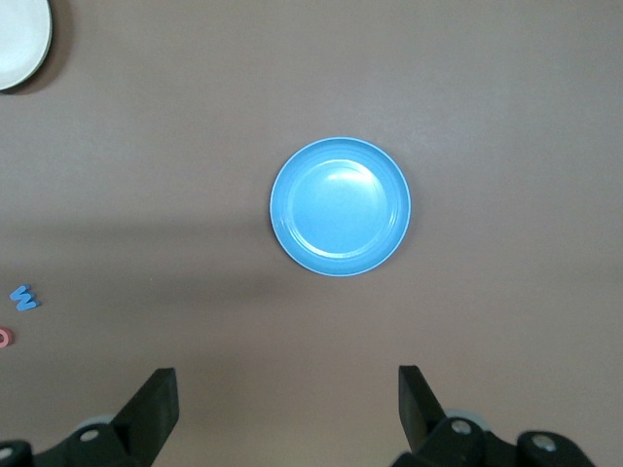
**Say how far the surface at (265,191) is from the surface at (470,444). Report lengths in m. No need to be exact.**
0.49 m

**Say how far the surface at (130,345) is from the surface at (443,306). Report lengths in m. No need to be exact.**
0.50 m

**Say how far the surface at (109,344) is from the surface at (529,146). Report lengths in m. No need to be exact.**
0.71 m

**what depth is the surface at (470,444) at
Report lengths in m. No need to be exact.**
0.10 m

